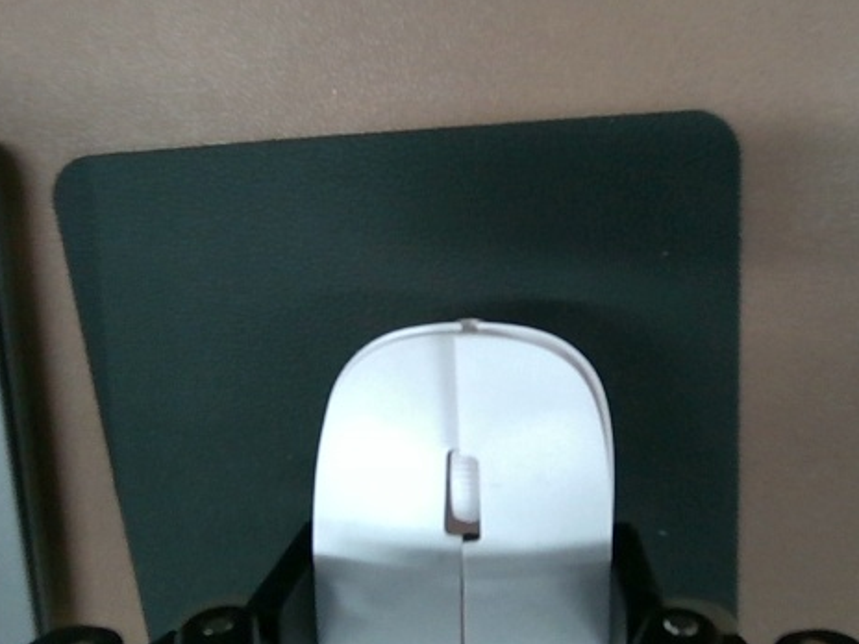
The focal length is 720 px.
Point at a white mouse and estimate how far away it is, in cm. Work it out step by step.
Position in the image: (463, 487)
Opposite edges: (313, 533), (610, 533)
Size in pixels = 610 − 313 = 297 px
True size ≈ 5.6 cm
Distance = focal length × true size ÷ size in pixels = 720 × 5.6 ÷ 297 = 13.6 cm
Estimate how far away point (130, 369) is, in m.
0.180
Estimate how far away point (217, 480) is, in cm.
18.7
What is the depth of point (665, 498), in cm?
18.8
